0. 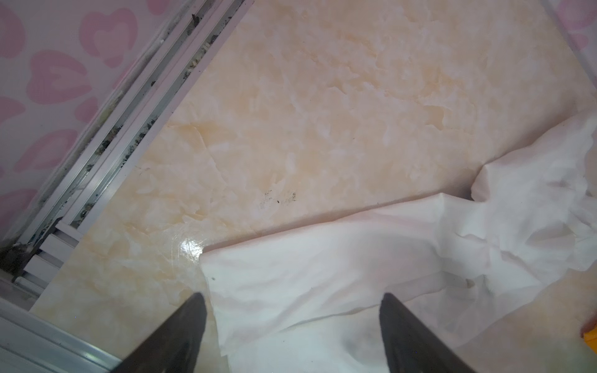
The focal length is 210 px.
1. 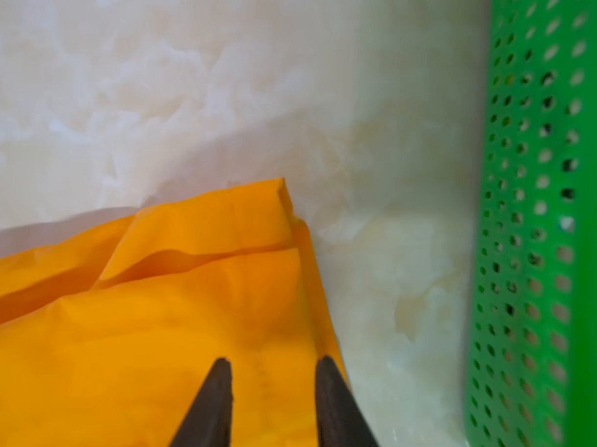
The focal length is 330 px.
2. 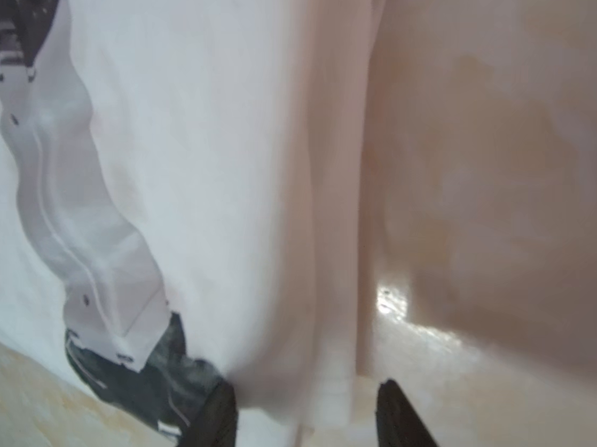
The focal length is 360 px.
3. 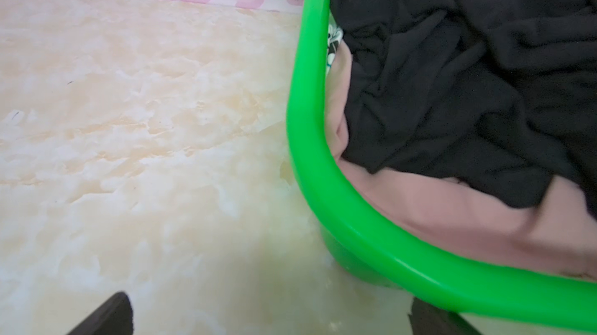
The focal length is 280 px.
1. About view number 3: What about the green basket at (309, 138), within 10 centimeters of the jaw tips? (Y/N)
Y
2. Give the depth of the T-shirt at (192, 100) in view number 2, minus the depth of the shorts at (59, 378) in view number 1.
-6.4 centimeters
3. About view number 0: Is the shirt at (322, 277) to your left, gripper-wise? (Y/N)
N
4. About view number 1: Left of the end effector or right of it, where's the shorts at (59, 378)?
left
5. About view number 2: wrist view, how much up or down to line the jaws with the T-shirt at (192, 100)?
6.9 centimeters up
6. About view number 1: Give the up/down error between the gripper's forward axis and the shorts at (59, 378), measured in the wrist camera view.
4.9 centimeters down
